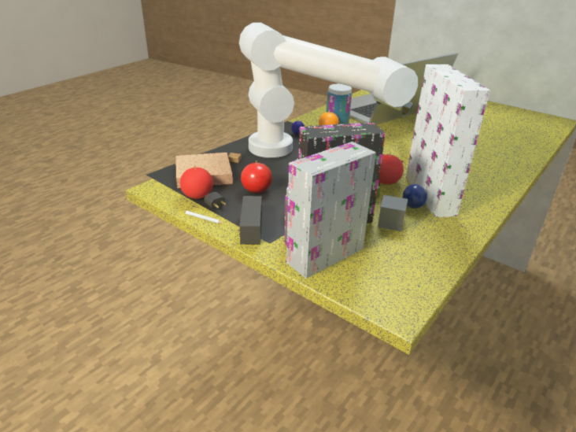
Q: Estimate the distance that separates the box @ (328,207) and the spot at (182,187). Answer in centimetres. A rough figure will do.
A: 41cm
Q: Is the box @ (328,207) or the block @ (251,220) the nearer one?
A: the box
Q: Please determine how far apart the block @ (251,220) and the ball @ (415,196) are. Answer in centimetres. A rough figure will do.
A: 38cm
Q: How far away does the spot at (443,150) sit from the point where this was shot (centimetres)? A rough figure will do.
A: 99cm
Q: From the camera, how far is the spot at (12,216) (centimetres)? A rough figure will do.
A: 225cm
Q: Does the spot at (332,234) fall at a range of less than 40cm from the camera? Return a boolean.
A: false
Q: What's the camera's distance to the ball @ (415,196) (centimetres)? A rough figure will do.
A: 105cm
